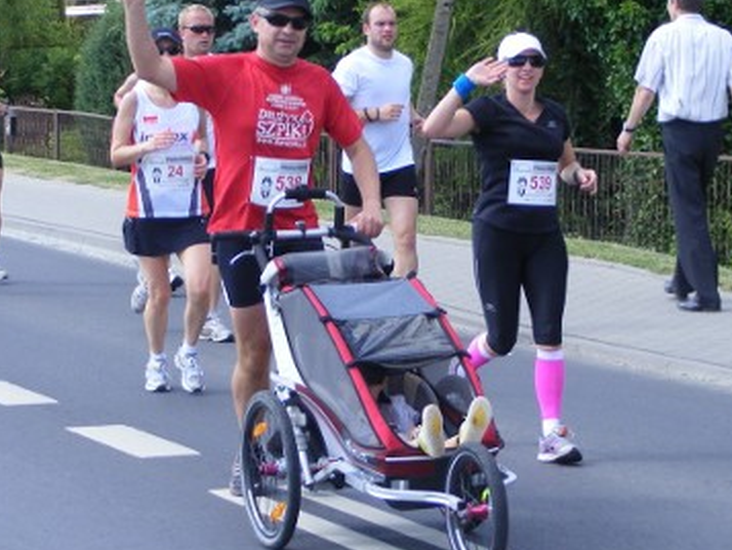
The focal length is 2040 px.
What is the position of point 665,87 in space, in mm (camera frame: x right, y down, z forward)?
(2004, -1256, 13627)

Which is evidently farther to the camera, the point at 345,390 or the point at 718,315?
the point at 718,315

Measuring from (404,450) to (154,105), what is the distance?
4913 mm

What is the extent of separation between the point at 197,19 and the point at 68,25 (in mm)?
49753

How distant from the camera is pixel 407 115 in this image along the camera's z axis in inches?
478

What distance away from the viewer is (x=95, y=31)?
41.4 m

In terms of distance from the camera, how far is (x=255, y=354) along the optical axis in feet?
25.9

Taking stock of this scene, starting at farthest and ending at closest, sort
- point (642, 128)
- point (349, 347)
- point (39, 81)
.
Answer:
point (39, 81), point (642, 128), point (349, 347)

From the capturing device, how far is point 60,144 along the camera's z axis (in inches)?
1313

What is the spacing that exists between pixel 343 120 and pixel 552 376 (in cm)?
176

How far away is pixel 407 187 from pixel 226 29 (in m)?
23.9

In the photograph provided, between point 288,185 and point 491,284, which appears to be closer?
point 288,185

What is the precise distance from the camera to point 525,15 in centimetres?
2793

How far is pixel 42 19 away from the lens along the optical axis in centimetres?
4982

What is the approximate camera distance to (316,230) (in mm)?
7685

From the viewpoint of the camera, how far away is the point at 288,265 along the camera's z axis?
7.32m

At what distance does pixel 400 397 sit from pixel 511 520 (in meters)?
0.89

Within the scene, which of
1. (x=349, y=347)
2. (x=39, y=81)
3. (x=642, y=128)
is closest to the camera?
(x=349, y=347)

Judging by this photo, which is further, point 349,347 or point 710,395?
point 710,395

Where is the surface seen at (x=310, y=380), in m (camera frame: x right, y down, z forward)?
(-0.20, 0.38, 7.23)

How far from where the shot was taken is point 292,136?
7651 mm

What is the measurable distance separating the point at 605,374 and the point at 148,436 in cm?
325

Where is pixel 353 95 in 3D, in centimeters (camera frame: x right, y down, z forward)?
(-7, -106, 1201)
